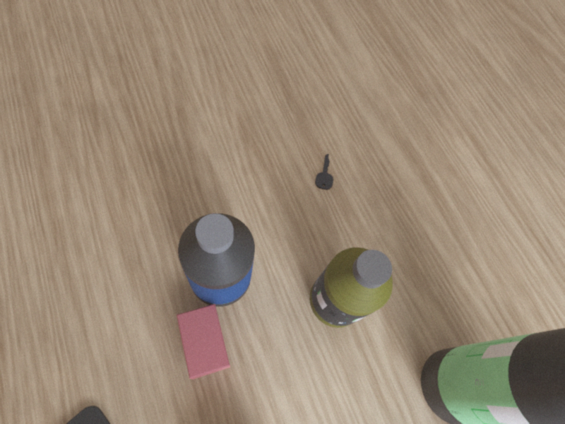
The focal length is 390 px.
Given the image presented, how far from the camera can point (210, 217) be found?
0.321 meters

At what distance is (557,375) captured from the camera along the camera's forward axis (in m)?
0.249

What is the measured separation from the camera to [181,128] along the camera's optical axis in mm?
519

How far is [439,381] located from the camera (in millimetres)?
385

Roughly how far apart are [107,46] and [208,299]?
0.399 meters

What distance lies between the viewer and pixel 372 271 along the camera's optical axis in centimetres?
32.5

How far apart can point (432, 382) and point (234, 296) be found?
0.716ft

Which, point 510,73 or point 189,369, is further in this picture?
point 510,73

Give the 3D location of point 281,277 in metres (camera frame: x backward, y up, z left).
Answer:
(-0.454, -0.075, 0.001)

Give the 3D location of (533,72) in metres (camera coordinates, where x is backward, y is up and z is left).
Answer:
(-0.633, 0.224, -0.403)

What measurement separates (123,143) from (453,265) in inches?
17.27

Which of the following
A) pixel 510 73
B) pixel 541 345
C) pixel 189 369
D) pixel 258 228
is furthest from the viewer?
pixel 510 73

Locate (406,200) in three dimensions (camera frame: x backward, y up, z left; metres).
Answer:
(-0.513, 0.015, -0.161)

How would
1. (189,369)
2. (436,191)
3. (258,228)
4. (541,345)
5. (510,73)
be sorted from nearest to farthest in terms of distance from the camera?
(541,345) → (189,369) → (258,228) → (436,191) → (510,73)

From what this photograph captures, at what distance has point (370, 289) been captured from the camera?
0.336 meters

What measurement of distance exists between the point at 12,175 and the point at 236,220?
0.986ft

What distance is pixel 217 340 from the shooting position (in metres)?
0.383

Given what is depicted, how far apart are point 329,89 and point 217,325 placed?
0.368 metres

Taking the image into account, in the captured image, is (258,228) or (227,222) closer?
(227,222)

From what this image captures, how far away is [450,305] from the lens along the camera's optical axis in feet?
1.517

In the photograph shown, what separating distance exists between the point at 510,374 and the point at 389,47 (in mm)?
503

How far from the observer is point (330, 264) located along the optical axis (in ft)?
1.201
